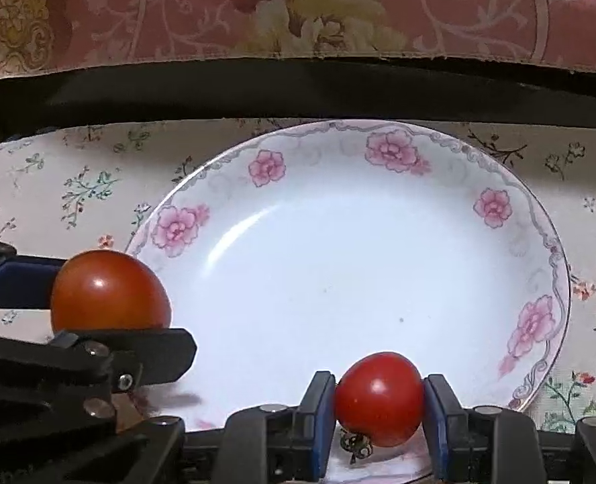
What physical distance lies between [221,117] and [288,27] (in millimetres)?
85

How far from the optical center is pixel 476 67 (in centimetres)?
23.6

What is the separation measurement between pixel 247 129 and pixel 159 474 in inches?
10.07

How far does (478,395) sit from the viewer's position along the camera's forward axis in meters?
0.16

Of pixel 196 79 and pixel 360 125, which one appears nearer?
pixel 360 125

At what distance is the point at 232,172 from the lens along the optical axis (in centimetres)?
24.9

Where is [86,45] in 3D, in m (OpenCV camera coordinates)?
(-0.156, -0.141, 0.321)

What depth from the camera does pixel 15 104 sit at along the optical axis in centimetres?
38.2

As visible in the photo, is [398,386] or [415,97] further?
[415,97]

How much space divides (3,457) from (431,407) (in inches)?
3.84

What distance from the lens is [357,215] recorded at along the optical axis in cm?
24.1

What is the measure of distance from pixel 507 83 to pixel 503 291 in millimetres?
113

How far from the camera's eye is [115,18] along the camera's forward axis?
30.6 centimetres

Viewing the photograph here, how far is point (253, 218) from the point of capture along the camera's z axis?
0.25 metres

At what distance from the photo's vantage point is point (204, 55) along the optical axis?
0.29 m

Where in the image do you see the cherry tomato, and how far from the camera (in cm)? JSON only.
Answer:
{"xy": [379, 398], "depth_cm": 12.7}

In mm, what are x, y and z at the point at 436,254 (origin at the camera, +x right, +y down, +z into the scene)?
(61, 5, 216)

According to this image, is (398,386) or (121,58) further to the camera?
(121,58)
